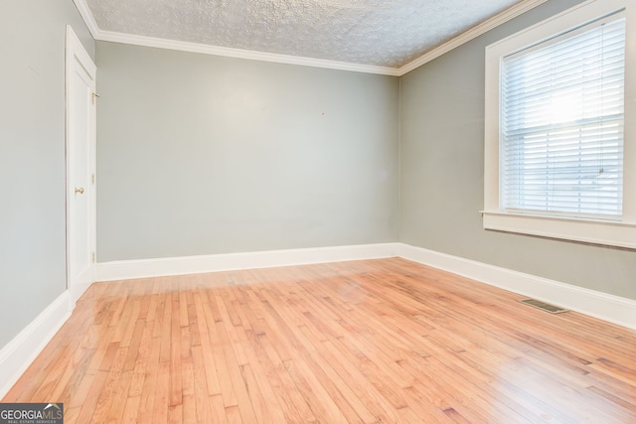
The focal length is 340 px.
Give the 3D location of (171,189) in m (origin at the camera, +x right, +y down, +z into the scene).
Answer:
(-1.69, -0.26, 3.97)

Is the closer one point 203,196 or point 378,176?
point 203,196

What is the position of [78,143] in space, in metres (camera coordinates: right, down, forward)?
(-2.20, -0.63, 3.15)

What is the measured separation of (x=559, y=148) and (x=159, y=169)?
3.98 m

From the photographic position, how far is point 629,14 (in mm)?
2402

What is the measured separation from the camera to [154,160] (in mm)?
3893

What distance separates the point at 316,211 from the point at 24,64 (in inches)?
128

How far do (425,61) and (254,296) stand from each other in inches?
141

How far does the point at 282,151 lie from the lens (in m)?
4.45

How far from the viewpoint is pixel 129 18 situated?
11.0 ft

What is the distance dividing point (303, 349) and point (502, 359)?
1164 millimetres

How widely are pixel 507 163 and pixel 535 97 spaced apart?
63cm

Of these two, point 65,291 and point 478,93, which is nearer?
point 65,291

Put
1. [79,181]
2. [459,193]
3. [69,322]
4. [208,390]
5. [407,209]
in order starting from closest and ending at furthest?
1. [208,390]
2. [69,322]
3. [79,181]
4. [459,193]
5. [407,209]

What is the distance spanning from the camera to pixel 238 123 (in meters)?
4.23

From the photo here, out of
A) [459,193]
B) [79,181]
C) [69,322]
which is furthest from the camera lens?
[459,193]

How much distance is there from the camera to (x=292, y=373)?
1838mm

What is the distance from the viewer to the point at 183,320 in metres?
2.61

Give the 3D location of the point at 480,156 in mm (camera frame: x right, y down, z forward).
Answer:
(1737, -595, 3680)

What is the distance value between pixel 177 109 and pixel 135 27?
874 millimetres

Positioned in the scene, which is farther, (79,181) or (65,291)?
(79,181)

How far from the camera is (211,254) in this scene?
13.6 feet

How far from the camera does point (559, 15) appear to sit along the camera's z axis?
9.28ft
